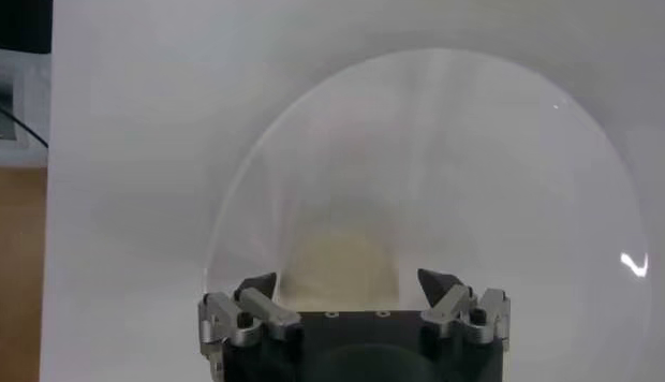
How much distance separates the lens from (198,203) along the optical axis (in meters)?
0.234

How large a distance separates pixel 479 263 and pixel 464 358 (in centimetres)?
13.5

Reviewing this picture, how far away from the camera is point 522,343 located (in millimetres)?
261

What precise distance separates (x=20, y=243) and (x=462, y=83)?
89.8 centimetres

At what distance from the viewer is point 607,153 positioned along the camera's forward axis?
24.4cm

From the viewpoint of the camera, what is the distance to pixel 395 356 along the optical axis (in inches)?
5.19

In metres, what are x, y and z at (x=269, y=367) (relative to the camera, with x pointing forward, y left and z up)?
(0.131, 0.024, -0.066)

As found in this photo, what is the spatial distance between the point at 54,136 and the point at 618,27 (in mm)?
413

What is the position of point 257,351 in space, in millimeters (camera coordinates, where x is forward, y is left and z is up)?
(140, 30, -64)

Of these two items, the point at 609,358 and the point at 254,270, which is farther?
the point at 609,358

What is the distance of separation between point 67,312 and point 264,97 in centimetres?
18.9

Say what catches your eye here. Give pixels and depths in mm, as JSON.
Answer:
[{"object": "plate", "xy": [502, 155], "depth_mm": 253}]

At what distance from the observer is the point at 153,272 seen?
0.231m

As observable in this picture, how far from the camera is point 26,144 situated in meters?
0.680

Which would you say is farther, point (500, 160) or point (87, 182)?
point (500, 160)

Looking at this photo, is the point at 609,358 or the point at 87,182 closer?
the point at 87,182

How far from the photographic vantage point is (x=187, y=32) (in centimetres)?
23.2

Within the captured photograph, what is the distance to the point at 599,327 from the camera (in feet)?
0.861
